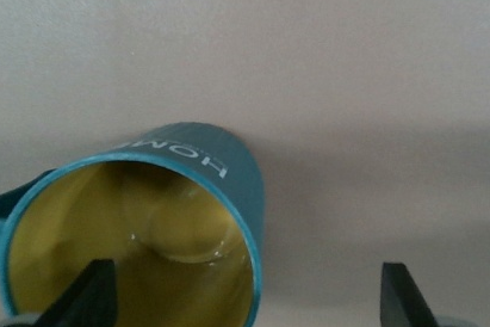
Relative to the end effector, the cup seen at column 156, row 259 falls on the left.
The distance between the lens and the cup seen at column 156, row 259 is 23.1 cm.
